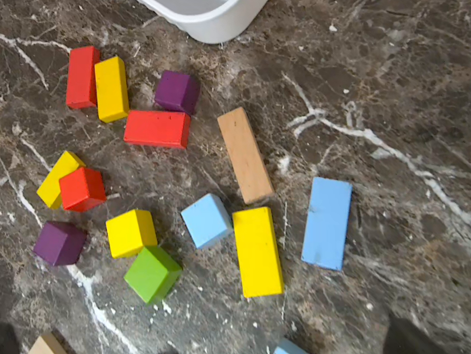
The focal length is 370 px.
1. How far from the camera would you say the light blue building block at (329, 201) is?
(a) 28.4 cm
(b) 62.2 cm
a
2. For my lab report, what is the width of the light blue building block at (329, 201)?
(a) 0.6 cm
(b) 2.8 cm
(c) 1.3 cm
(d) 6.2 cm
b
